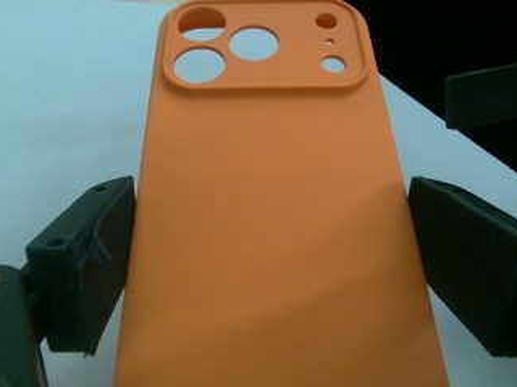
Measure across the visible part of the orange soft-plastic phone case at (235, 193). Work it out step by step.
True span ≈ 6.8 cm
Endpoints: (138, 193), (404, 193)
Span in pixels = 404 − 138 = 266 px
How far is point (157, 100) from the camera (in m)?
0.10
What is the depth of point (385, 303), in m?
0.08
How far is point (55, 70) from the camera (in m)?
0.24
